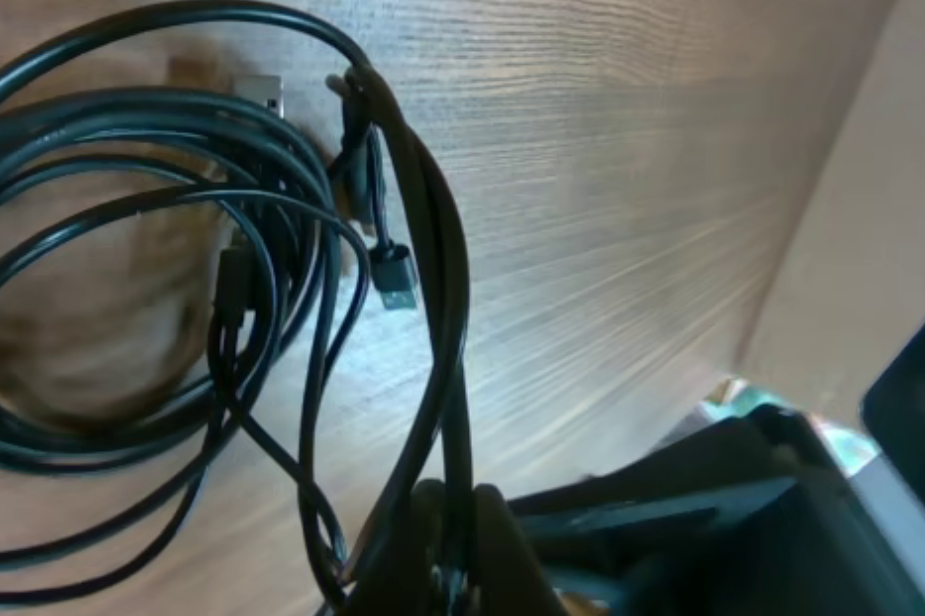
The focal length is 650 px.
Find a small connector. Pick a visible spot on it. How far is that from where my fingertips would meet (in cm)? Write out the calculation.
Where the fingertips would meet: pixel (456, 512), depth ≈ 9.5 cm
Small connector: pixel (393, 274), depth ≈ 20.2 cm
Ahead = object depth - fingertip depth = 20.2 - 9.5 = 10.7 cm
Right of the fingertips ≈ -2.1 cm
Down from the fingertips ≈ -3.7 cm
Distance = √(ahead² + right² + down²) = √(10.7² + (-2.1)² + (-3.7)²) = 11.5 cm
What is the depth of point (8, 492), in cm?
16.4
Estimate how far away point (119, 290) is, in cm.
16.3
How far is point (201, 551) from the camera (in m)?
0.23
